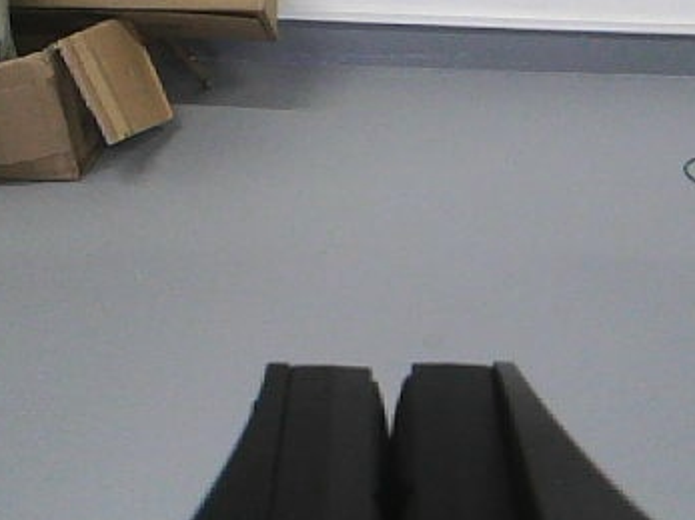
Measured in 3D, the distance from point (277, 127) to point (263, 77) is 24 centimeters.
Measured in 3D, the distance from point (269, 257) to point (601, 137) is 78 centimeters.
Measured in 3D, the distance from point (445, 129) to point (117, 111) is 66 centimeters.
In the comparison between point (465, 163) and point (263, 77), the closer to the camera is point (465, 163).
